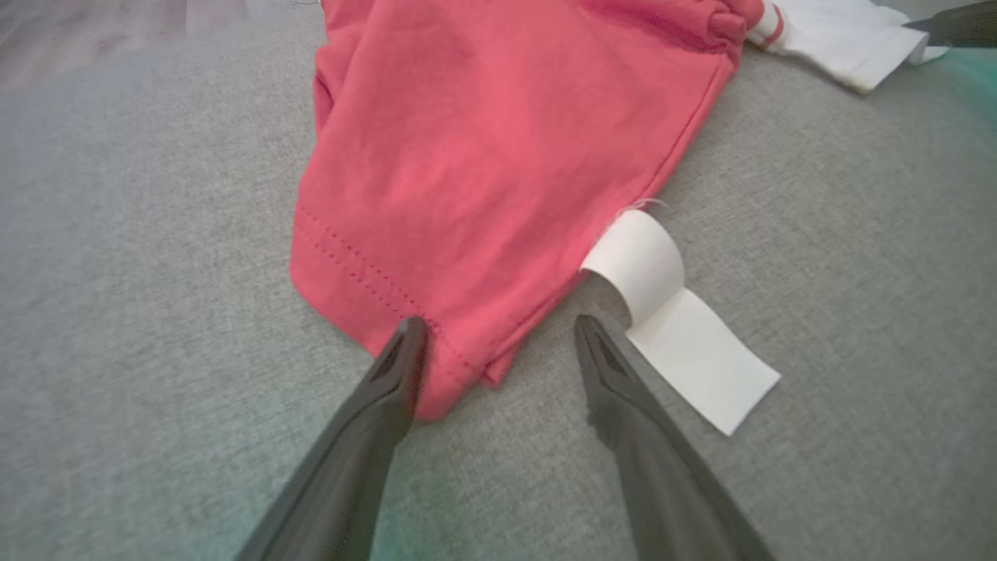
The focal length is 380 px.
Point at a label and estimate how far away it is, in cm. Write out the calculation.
Location: (678, 326)
Opposite edges: (606, 233), (748, 413)
Size in pixels = √((748 − 606)² + (413 − 233)²) = 229 px
True size ≈ 5.8 cm
Distance from the camera = focal length × true size / size in pixels = 380 × 5.8 / 229 = 9.6 cm
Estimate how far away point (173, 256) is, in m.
0.115
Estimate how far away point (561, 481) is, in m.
0.086
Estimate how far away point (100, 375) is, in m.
0.096
